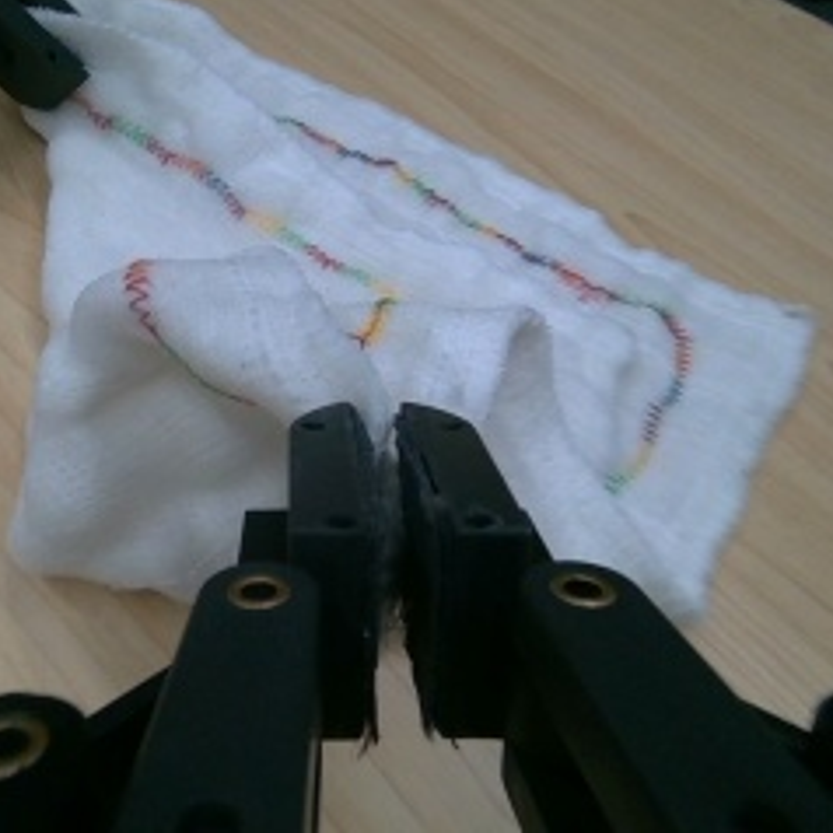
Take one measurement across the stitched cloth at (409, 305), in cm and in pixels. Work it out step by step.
Actual size ≈ 22.0 cm
Edges: (46, 290), (809, 322)
Apparent size = √((809 − 46)² + (322 − 290)²) = 764 px
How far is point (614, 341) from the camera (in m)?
0.203
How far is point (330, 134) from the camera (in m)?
0.253
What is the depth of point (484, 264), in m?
0.219
